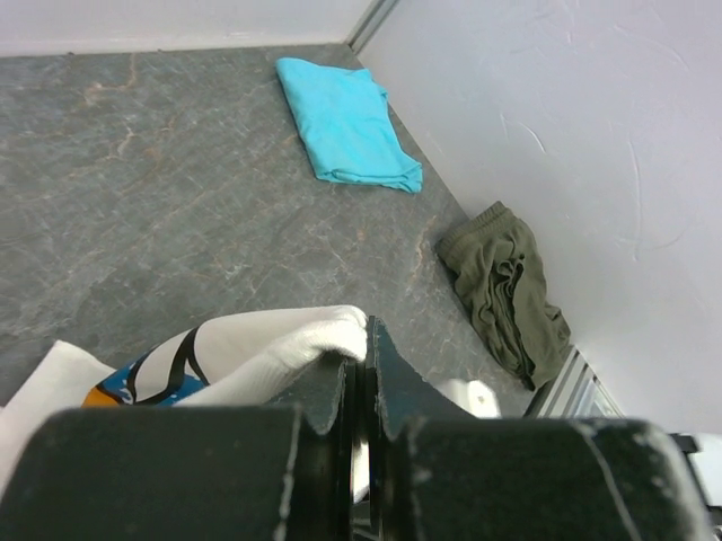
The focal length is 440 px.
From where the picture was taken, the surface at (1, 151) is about 40 cm away.
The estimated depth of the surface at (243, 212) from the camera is 53 cm.
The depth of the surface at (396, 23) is 79 cm.
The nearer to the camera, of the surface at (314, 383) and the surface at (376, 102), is the surface at (314, 383).
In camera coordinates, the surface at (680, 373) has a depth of 74 cm.
